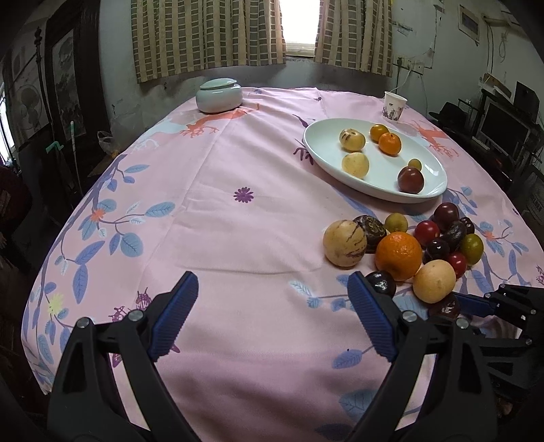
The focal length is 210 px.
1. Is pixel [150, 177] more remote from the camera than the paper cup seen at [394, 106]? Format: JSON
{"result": false}
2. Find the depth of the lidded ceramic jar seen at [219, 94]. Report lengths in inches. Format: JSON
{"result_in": 19.0}
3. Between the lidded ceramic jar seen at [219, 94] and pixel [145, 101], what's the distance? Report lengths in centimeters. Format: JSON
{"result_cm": 103.1}
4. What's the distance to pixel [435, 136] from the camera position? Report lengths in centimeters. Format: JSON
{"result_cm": 42.5}
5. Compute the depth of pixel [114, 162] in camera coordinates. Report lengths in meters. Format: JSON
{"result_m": 0.319}
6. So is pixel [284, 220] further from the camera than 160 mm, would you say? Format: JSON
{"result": true}
